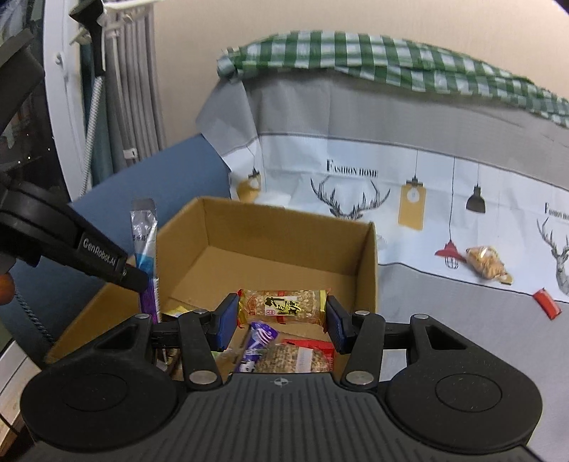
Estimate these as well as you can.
Question: Estimate the distance that separates the spot at pixel column 386, row 292 and the peanut bar at column 282, row 306.
A) 26.9 in
B) 53.6 in
C) 13.5 in
Answer: C)

Question: What's the camera's distance to the peanut bar at column 282, row 306?
A) 10.5 in
B) 2.3 in
C) 4.9 in
D) 22.6 in
Answer: C)

Question: Along the viewing direction, how far away is the spot at pixel column 408, row 114?
A) 20.3 in
B) 14.2 in
C) 9.9 in
Answer: A)

Question: Is the spot at pixel column 274, row 160 nearer to the camera than the spot at pixel column 450, row 229, or the other way round?
A) the spot at pixel column 450, row 229
B) the spot at pixel column 274, row 160
Answer: A)

Question: What's the straight distance from the spot at pixel column 408, row 114 over to the spot at pixel column 467, row 424?
A) 24.8 in
B) 12.4 in
C) 49.8 in
Answer: A)

Question: What's the distance from my viewpoint to the spot at pixel column 386, row 292?
A) 34.3 in
B) 7.8 in
C) 16.4 in
D) 71.9 in
Answer: C)

